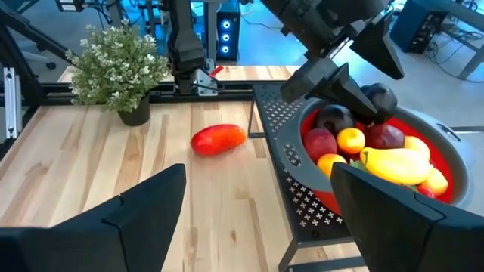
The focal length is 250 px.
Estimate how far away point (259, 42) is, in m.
2.81
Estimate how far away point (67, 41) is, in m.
2.49
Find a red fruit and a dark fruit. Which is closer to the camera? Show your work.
Red fruit: at (318, 140), depth ≈ 28.1 cm
Dark fruit: at (335, 119), depth ≈ 31.0 cm
Compare the depths: 28.1 < 31.0
Closer: red fruit
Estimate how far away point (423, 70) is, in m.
2.67
